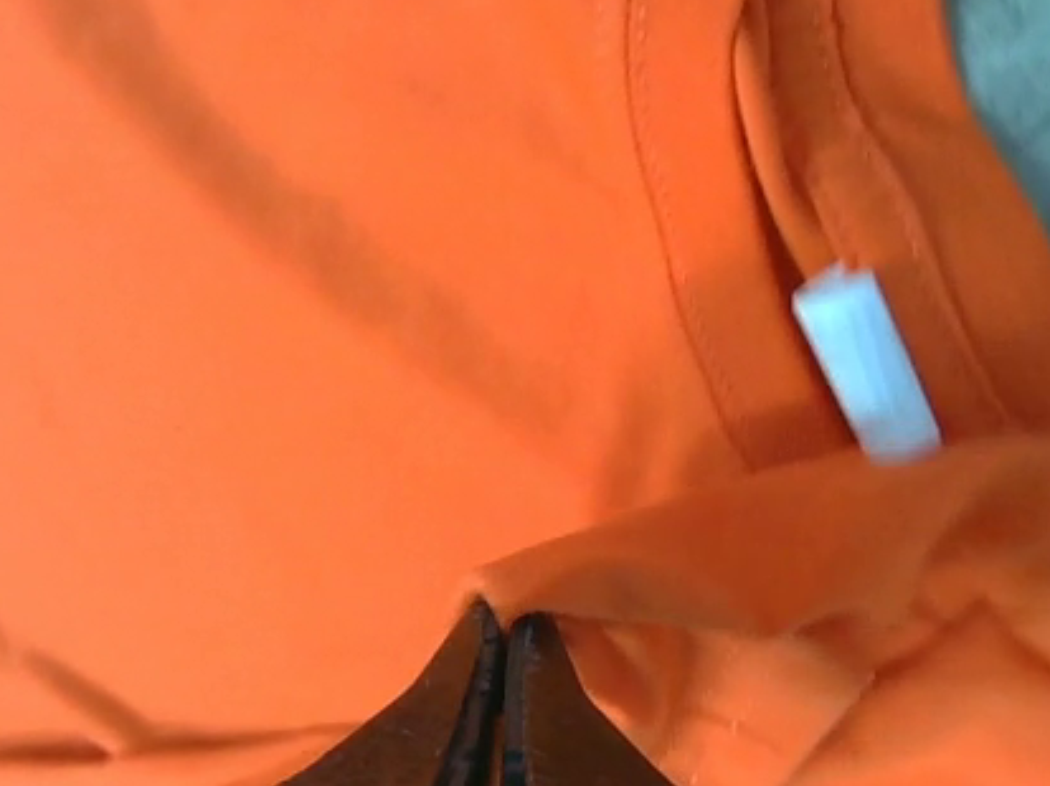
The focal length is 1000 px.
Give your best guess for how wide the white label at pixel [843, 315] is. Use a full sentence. The true width of the white label at pixel [843, 315] is 1.2 centimeters.
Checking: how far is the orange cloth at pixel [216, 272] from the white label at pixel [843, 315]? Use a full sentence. The orange cloth at pixel [216, 272] and the white label at pixel [843, 315] sit about 14.5 centimeters from each other.
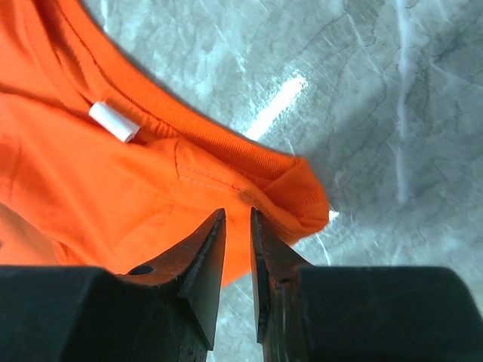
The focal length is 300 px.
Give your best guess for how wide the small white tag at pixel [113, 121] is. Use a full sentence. The true width of the small white tag at pixel [113, 121] is 1.1 centimeters.
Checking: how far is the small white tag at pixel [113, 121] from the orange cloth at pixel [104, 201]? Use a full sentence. The small white tag at pixel [113, 121] and the orange cloth at pixel [104, 201] sit about 8.3 centimeters from each other.
